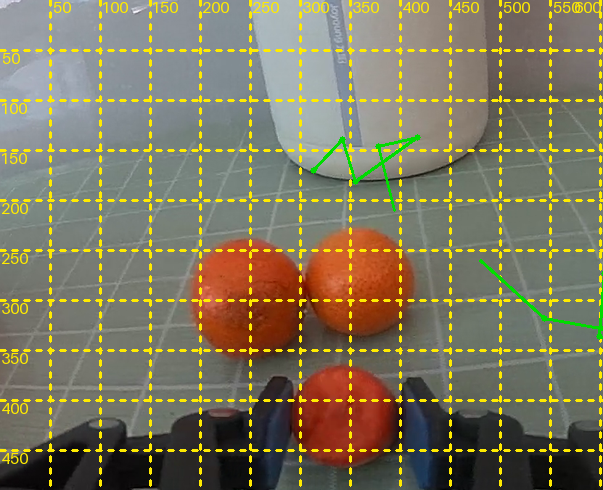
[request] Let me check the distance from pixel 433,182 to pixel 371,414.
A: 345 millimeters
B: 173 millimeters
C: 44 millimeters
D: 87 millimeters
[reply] B
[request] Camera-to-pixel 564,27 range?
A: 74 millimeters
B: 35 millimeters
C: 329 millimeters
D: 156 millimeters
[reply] C
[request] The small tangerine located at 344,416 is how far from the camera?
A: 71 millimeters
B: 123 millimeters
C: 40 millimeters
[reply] B
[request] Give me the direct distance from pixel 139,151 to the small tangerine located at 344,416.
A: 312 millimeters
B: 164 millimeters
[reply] A
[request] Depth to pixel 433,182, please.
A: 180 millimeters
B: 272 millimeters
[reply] B
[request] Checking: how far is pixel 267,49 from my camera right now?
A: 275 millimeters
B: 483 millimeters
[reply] A
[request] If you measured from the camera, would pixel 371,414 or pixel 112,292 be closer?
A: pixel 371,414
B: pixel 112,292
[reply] A
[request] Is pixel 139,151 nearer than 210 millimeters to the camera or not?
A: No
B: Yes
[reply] A
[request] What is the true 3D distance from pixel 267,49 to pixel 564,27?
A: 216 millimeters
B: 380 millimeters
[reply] A
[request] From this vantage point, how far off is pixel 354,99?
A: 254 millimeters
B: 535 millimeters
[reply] A
